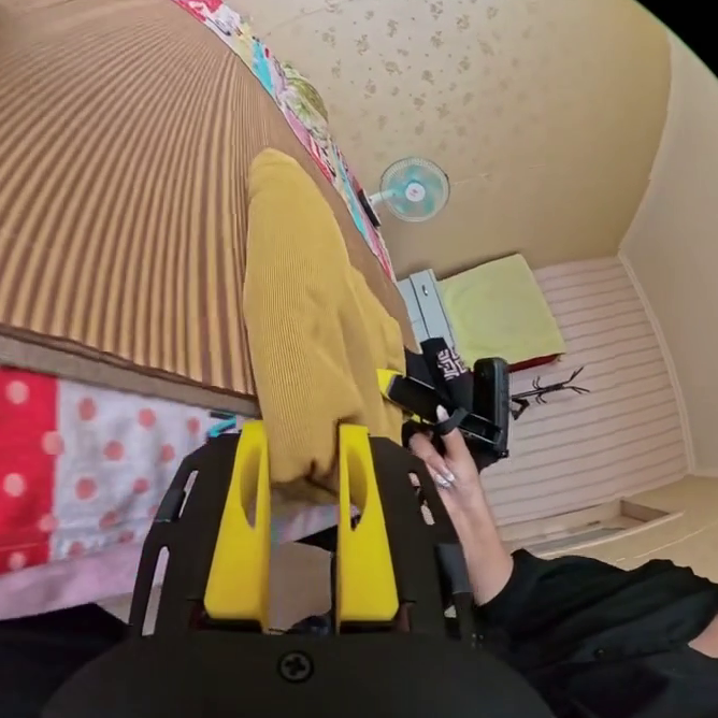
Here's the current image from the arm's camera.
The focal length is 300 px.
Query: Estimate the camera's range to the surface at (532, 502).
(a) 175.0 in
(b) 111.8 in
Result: b
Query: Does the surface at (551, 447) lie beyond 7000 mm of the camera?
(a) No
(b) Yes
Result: a
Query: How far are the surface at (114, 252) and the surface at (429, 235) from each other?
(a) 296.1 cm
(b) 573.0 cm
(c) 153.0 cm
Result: a
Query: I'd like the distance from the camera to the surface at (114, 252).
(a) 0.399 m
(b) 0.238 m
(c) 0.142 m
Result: c
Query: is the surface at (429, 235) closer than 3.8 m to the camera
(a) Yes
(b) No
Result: a
